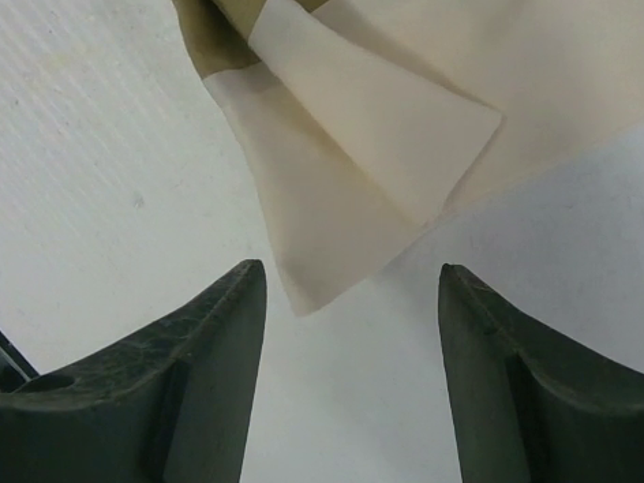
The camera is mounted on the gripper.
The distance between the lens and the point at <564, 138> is 17 cm.
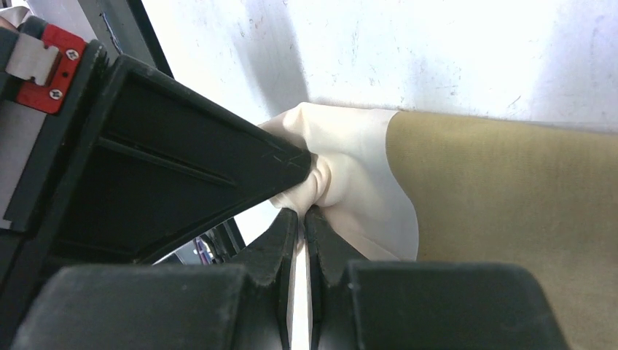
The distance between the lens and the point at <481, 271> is 3 cm.
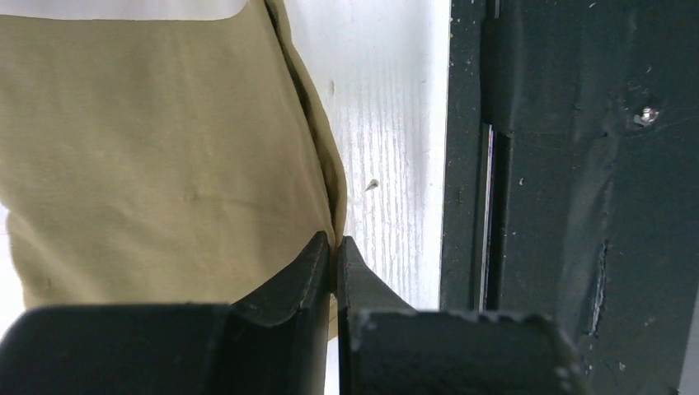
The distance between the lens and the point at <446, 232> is 19 cm.
